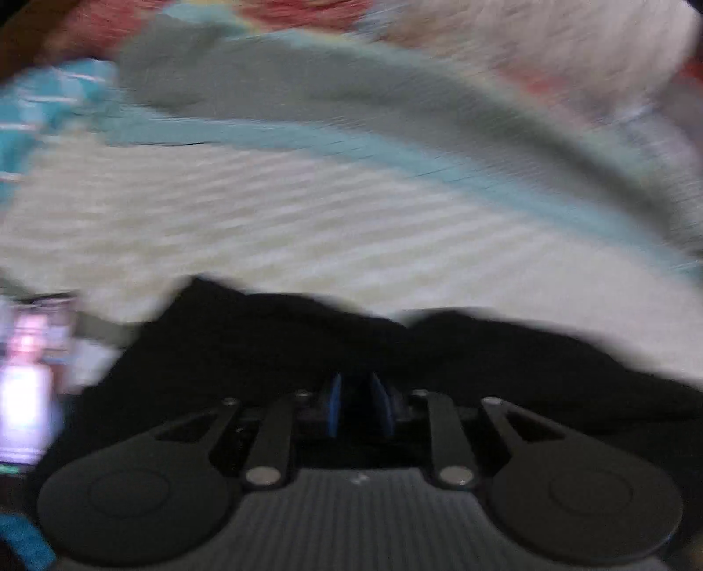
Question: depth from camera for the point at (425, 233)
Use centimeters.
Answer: approximately 28.9 centimeters

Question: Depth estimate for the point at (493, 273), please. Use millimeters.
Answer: approximately 274 millimeters

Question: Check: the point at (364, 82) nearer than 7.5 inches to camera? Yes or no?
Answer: no

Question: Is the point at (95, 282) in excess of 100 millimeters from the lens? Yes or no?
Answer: yes

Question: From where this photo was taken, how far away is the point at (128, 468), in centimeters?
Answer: approximately 5.2 centimeters

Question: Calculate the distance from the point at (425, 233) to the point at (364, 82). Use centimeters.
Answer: approximately 35.3 centimeters

